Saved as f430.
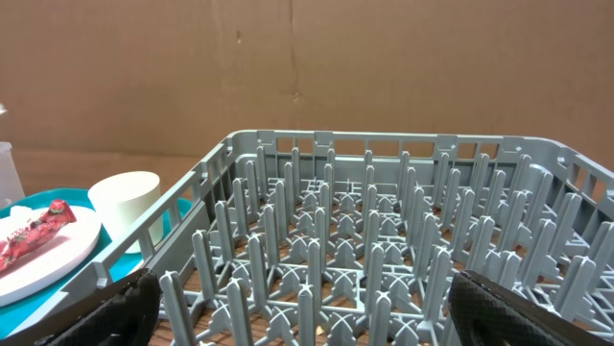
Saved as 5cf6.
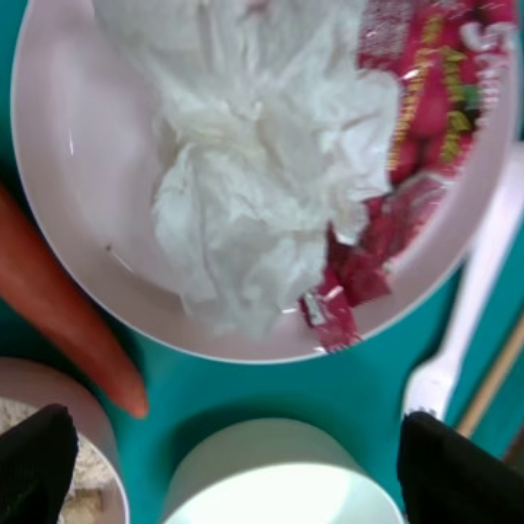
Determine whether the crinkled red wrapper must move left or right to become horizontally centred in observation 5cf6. left
